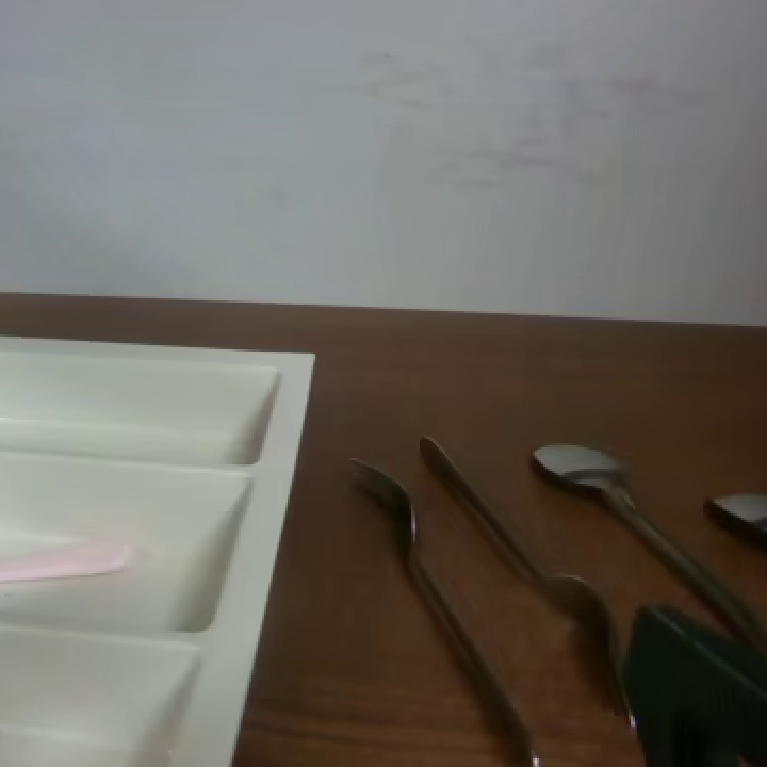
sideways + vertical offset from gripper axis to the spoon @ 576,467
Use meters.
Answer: Right: 0.167 m, down: 0.143 m.
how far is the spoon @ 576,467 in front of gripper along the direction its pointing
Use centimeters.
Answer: 27.6 cm.
